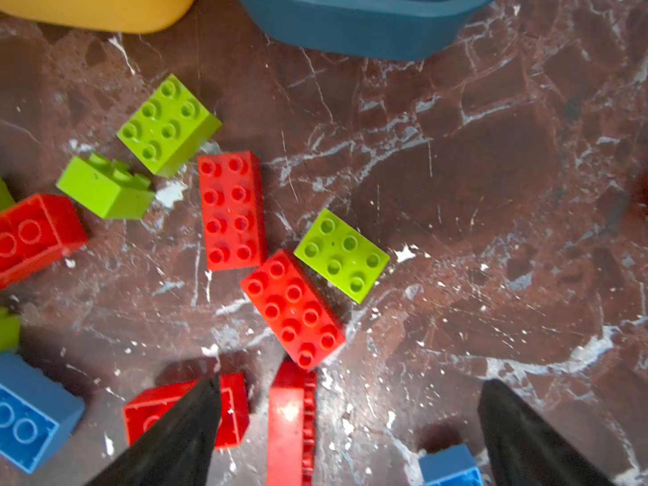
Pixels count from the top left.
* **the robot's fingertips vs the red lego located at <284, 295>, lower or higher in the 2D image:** Lower
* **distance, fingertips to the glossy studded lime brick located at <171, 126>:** 0.165 m
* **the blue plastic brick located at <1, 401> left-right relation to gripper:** Left
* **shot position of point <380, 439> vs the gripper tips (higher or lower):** Lower
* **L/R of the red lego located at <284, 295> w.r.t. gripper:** Left
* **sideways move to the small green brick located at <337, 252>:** Left by 0.003 m
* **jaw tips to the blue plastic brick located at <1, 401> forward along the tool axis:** 0.054 m
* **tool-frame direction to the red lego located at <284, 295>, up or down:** Down
